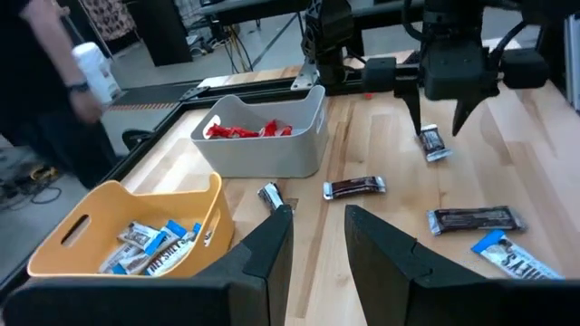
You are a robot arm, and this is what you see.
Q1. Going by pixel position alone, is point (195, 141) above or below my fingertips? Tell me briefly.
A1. In the frame, point (195, 141) is above the fingertips.

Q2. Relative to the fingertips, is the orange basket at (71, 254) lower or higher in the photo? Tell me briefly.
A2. The orange basket at (71, 254) is lower in the photo.

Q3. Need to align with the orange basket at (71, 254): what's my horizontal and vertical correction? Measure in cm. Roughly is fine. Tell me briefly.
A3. Roughly 28cm to the left and 17cm down.

